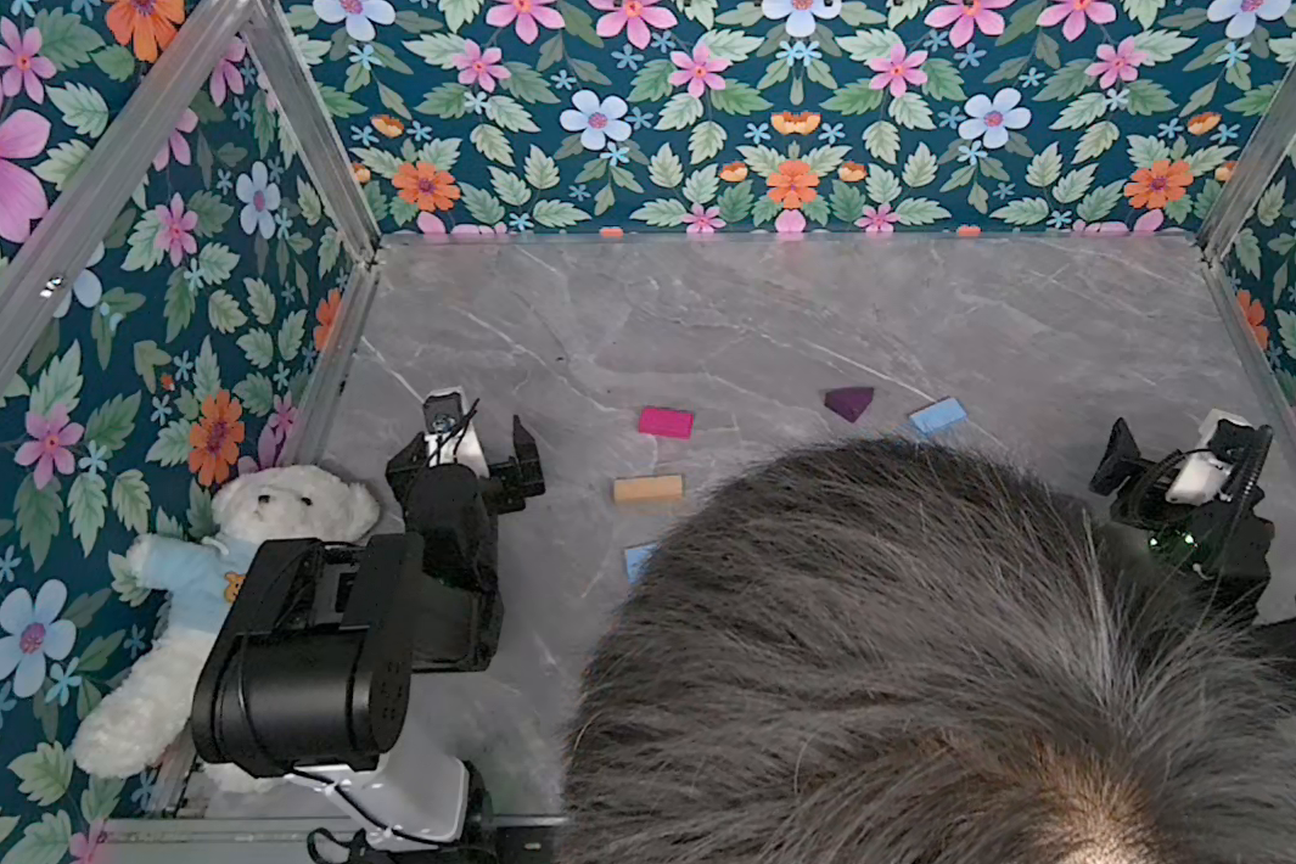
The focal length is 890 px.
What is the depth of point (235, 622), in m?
0.49
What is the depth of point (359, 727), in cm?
45.8
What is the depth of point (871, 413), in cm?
105.0
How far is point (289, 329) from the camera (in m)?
1.10
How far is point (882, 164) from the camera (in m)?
1.18
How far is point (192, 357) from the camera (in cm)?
91.6
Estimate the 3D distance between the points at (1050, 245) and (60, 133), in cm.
110.9
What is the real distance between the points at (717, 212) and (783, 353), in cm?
24.5
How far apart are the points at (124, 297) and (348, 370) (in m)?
0.31
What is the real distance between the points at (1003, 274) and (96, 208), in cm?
99.0
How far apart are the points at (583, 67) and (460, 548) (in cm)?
59.2
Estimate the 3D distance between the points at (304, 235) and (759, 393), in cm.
61.1
